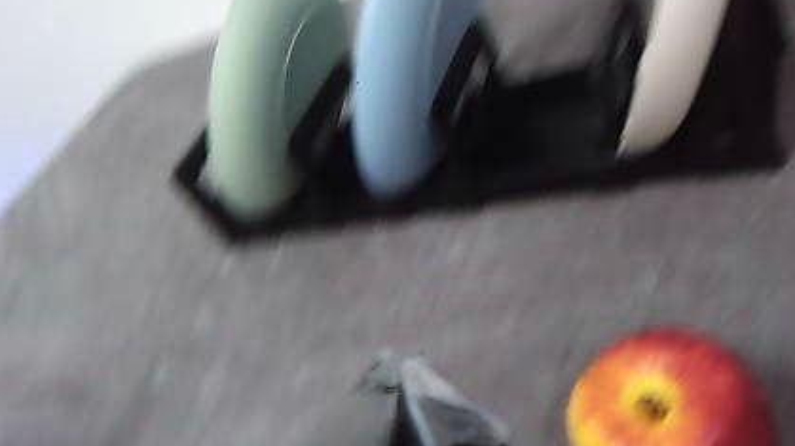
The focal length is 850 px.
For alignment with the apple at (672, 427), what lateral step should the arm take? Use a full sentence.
The sideways correction needed to align the end effector with the apple at (672, 427) is 93 mm to the right.
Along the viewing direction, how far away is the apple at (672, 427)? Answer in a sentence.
The distance from the camera to the apple at (672, 427) comes out to 295 mm.
